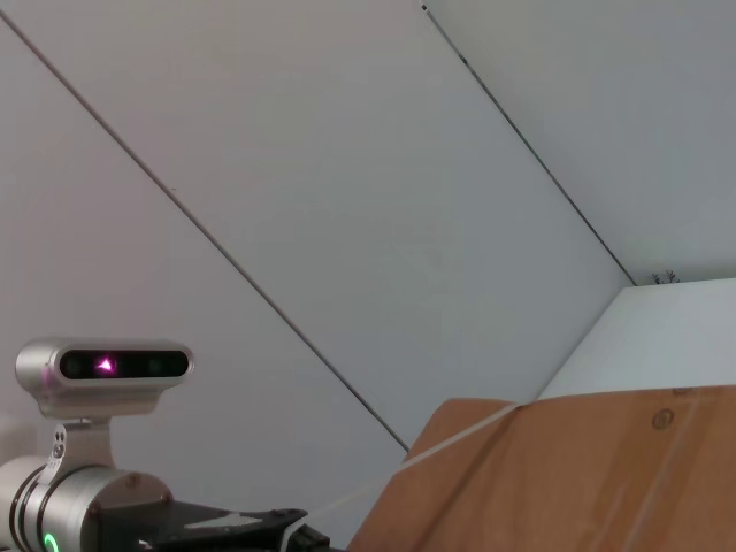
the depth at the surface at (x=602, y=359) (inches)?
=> About 35.7 in.
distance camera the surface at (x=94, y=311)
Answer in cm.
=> About 70.6 cm.
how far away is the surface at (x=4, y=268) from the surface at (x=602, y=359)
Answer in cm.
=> About 69.9 cm.
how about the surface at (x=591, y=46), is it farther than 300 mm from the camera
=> Yes.
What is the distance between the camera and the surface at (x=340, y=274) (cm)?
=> About 82.5 cm.
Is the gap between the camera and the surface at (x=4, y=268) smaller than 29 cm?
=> No.
